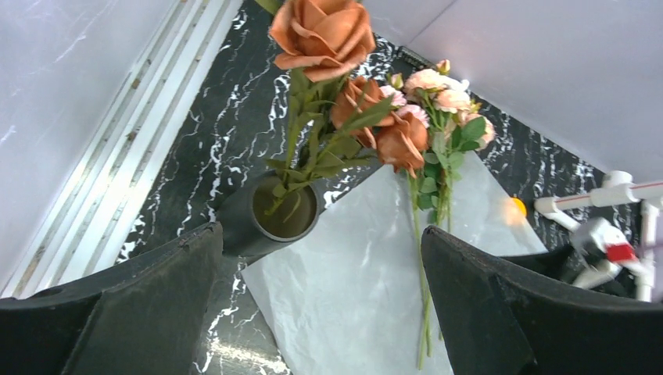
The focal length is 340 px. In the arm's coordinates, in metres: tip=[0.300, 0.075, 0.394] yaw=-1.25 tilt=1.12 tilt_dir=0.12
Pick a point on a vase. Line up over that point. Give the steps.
Vase: at (259, 233)
Spot straight below the gripper: (224, 251)
Error right in the image ≈ 0.009 m
Error up in the image ≈ 0.013 m
Image right, in the arm's axes = (cos(yaw), sin(yaw)) = (cos(-1.25), sin(-1.25)) = (0.315, -0.949)
Image up, in the arm's axes = (-sin(yaw), cos(yaw)) = (0.949, 0.315)
Move = error right × image right + error up × image up = 0.009 × (0.315, -0.949) + 0.013 × (0.949, 0.315) = (0.015, -0.004) m
Target = tip + move = (0.300, 0.075) + (0.015, -0.004) = (0.315, 0.071) m
Length of the move = √(0.015² + (-0.004)²) = 0.016 m
Lined up already (within 0.02 m)? 0.016 < 0.02, so yes
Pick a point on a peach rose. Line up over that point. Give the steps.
Peach rose: at (320, 31)
Spot straight below the gripper: (224, 251)
Error right in the image ≈ -0.002 m
Error up in the image ≈ 0.095 m
Image right, in the arm's axes = (cos(yaw), sin(yaw)) = (cos(-1.25), sin(-1.25)) = (0.315, -0.949)
Image up, in the arm's axes = (-sin(yaw), cos(yaw)) = (0.949, 0.315)
Move = error right × image right + error up × image up = -0.002 × (0.315, -0.949) + 0.095 × (0.949, 0.315) = (0.090, 0.032) m
Target = tip + move = (0.300, 0.075) + (0.090, 0.032) = (0.390, 0.107) m
Length of the move = √(0.090² + 0.032²) = 0.096 m
Lined up already (within 0.02 m)? 0.096 ≥ 0.02, so no
